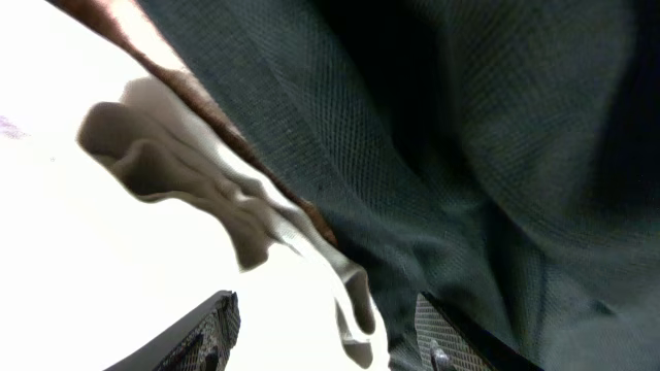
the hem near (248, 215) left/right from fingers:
2.4 cm left.
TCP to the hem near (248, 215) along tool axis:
1.5 cm.
